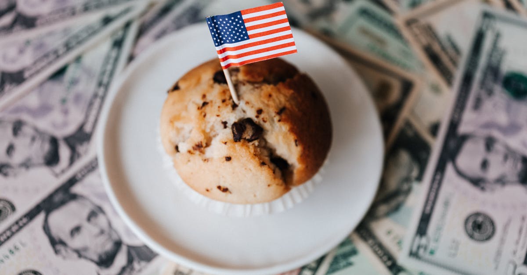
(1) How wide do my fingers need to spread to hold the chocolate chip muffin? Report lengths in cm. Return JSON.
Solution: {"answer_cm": 6.9}
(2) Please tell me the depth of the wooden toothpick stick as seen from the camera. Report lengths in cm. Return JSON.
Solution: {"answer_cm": 21.1}
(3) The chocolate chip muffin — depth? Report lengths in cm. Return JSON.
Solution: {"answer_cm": 21.4}
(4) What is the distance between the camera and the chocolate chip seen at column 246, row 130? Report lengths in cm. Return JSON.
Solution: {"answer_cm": 21.4}
